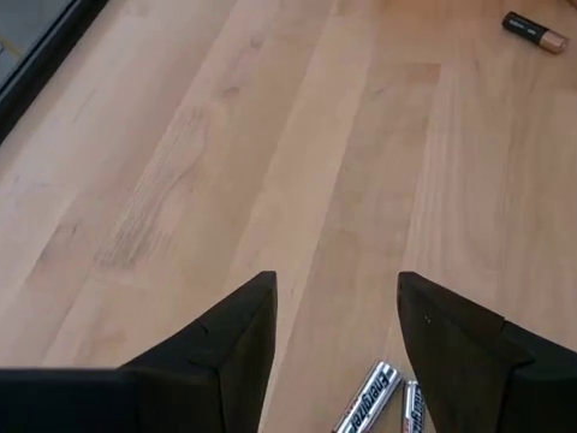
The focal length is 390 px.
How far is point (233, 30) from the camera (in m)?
0.333
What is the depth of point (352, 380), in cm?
18.2
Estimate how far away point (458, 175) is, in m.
0.220
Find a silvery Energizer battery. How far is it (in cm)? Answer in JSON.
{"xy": [382, 379], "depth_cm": 17.4}
